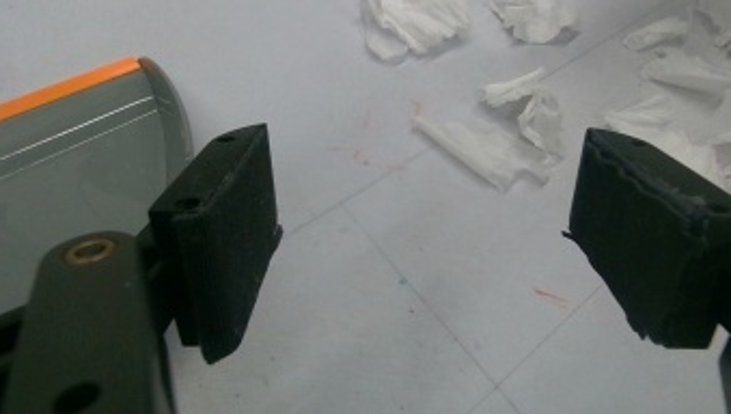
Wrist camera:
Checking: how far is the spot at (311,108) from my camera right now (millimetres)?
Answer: 224 millimeters.
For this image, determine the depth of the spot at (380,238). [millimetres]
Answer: 189 millimeters.
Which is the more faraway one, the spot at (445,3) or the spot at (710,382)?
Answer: The spot at (445,3).
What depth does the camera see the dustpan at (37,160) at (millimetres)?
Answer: 201 millimeters.
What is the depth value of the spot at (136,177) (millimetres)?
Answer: 198 millimeters.
